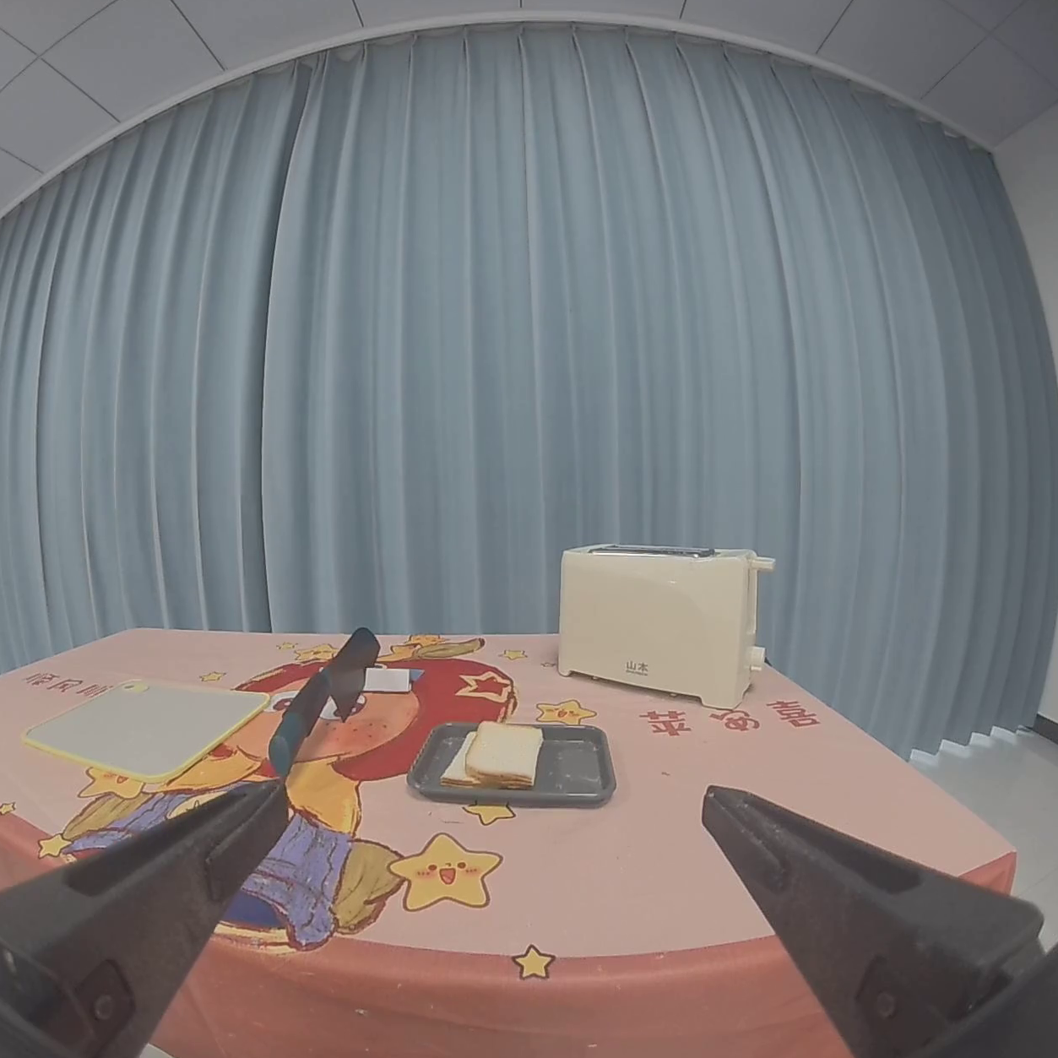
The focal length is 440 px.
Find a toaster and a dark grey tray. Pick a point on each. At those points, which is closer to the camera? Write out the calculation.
Toaster: pixel (659, 618), depth ≈ 45.9 cm
Dark grey tray: pixel (575, 758), depth ≈ 35.8 cm
Depths: 35.8 < 45.9
Closer to the camera: dark grey tray
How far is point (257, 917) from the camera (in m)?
0.188
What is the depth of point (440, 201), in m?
1.068
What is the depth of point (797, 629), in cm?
120.5
